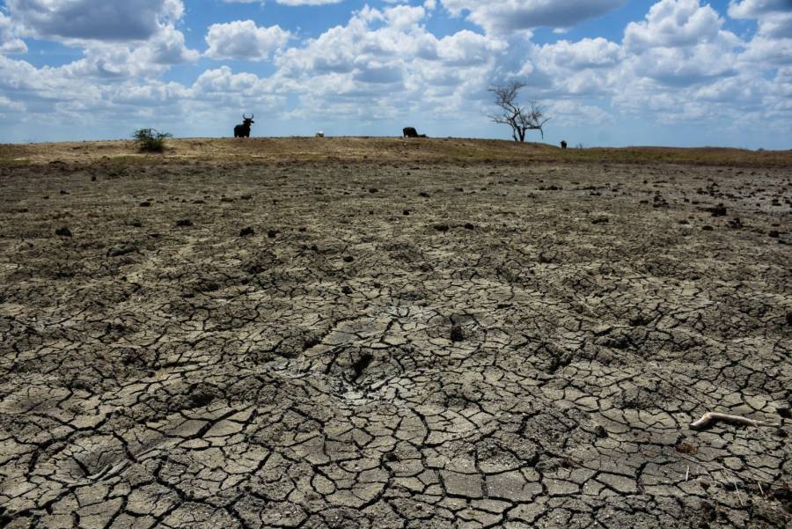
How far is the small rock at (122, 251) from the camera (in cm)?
743.4
